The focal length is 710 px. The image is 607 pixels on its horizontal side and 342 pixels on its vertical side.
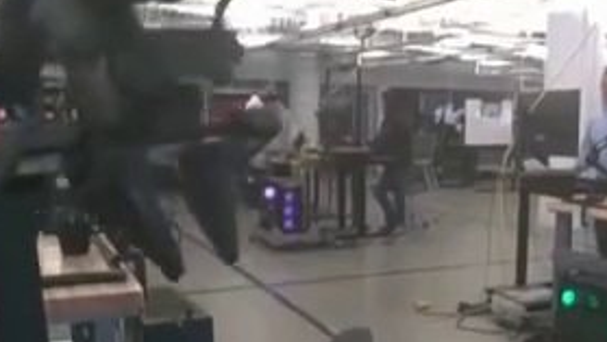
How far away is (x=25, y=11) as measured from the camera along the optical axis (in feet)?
1.818

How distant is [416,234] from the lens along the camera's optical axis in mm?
5562

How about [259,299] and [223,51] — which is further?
[259,299]

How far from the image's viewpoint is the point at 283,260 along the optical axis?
5471 millimetres

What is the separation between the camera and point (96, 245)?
7.924 ft

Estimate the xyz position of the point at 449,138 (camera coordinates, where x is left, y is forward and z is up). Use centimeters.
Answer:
(-112.0, 530.9, 24.8)

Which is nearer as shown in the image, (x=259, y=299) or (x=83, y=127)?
(x=83, y=127)

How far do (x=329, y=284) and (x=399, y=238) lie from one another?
84.2 cm

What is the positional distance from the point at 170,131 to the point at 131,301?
1.464 m

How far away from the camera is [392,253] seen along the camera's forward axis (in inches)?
213.01

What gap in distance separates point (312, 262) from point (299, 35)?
5.643 feet

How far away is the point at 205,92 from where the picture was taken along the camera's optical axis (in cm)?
47.6

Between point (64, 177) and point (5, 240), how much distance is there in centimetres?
23.5

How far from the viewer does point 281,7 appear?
5562mm

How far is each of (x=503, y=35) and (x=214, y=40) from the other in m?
4.974

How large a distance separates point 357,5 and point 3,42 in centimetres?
498.6

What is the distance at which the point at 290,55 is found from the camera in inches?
219.57

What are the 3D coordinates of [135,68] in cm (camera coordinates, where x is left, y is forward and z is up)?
(9.6, 44.8, 5.9)

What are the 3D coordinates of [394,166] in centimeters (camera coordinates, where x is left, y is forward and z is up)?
(-71.9, 542.9, 3.0)

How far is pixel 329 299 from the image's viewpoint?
4.675 meters
